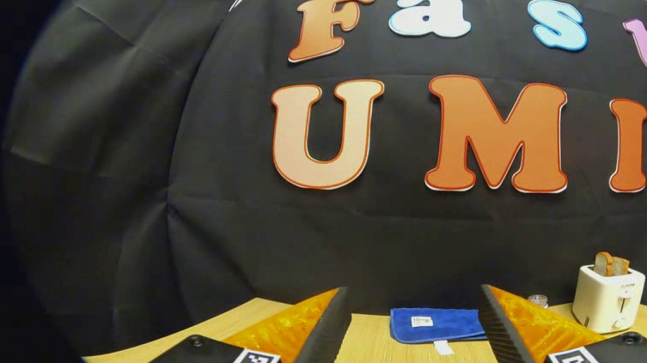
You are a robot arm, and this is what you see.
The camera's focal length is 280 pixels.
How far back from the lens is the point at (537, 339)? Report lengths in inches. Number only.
2.5

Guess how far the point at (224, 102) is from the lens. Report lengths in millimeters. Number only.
779

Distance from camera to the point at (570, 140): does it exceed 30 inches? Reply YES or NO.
NO.

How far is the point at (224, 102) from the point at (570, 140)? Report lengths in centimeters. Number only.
96.8

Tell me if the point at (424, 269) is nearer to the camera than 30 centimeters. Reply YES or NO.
NO.

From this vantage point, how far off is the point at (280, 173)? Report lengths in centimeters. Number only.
72.1

